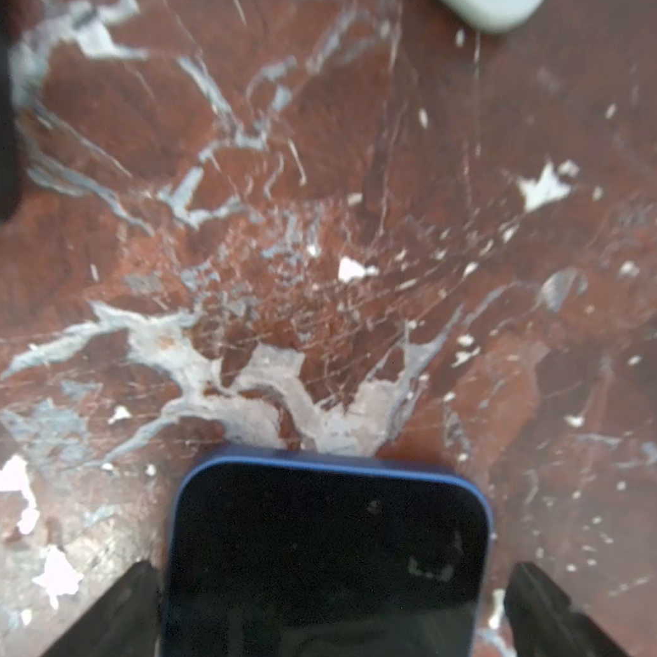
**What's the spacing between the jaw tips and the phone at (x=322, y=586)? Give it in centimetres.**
about 0.3 centimetres

